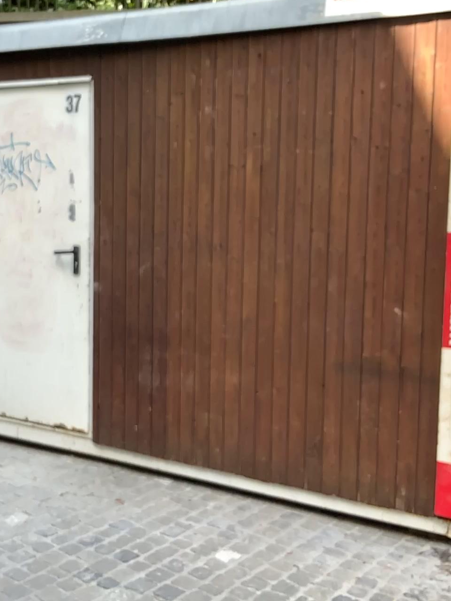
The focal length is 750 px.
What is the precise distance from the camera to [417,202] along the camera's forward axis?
11.0ft

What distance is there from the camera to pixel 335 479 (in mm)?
3674

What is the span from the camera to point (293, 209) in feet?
11.8

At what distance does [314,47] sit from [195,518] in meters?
2.28

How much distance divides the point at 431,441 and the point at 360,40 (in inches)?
71.5

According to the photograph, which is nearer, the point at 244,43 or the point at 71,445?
the point at 244,43

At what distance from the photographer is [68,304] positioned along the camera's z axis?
14.1 feet

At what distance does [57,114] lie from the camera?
4179mm

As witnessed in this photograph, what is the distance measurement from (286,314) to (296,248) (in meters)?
0.33

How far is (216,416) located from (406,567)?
1.19 m

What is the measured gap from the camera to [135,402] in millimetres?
4167

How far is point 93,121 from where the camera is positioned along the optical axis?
4.06m

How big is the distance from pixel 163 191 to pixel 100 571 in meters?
1.88

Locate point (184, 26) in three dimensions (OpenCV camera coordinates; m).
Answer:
(-0.20, -1.35, 3.67)

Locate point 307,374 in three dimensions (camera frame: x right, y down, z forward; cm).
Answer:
(39, 36, 367)

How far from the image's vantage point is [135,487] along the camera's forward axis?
3978 millimetres

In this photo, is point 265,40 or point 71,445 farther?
point 71,445

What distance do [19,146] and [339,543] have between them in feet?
9.12

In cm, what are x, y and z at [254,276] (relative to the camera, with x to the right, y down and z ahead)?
(15, -12, 374)

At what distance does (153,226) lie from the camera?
3978 mm
